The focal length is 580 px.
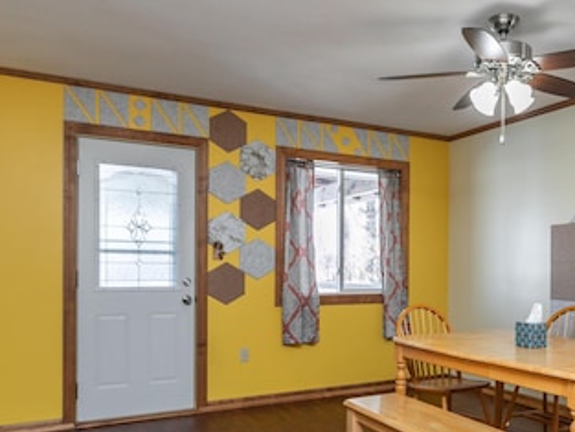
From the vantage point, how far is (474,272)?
16.9 ft

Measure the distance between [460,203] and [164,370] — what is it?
9.98 feet

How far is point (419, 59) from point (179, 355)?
276 cm

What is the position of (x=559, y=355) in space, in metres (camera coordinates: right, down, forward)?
(1.24, 0.63, 2.44)

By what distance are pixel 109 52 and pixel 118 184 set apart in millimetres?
1015

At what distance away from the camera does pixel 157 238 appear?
4.57 meters

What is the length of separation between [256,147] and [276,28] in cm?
165

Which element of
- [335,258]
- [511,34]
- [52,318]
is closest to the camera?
[511,34]

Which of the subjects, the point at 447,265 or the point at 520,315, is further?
the point at 447,265

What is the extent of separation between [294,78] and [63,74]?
61.0 inches

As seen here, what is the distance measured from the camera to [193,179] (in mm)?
4686

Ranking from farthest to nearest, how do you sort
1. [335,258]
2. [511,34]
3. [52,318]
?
[335,258], [52,318], [511,34]

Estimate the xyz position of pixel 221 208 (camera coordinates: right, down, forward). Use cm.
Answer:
(-49, -4, 473)

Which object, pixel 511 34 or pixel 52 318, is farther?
pixel 52 318

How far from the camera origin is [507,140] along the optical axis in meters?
4.88

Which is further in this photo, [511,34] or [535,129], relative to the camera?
[535,129]

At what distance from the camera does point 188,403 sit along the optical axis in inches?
178

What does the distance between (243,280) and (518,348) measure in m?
2.56

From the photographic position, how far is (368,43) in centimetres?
344

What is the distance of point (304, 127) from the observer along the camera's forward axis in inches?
201

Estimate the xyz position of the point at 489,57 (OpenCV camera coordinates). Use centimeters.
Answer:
(92, -71, 260)

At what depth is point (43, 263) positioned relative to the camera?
14.0 ft

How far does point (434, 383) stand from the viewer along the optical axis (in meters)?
3.38
